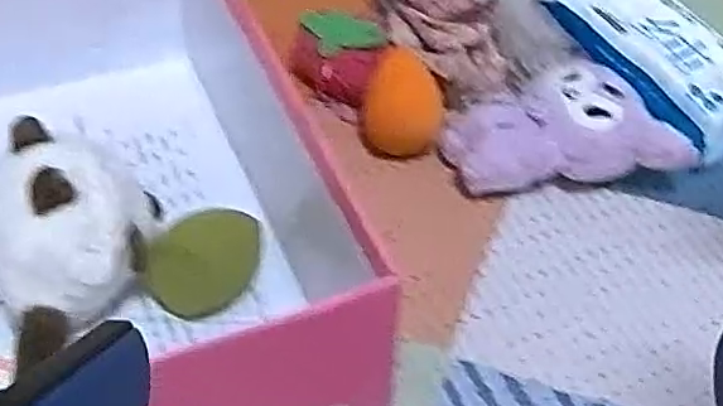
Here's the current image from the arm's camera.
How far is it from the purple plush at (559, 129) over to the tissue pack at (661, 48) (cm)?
It's about 8.5 cm.
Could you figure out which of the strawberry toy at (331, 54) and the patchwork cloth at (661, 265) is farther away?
The strawberry toy is further away.
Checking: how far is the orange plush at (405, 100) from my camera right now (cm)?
46.1 cm.
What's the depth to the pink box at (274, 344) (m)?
It's 0.262 m away.
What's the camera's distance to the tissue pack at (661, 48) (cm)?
The depth is 48.8 cm.
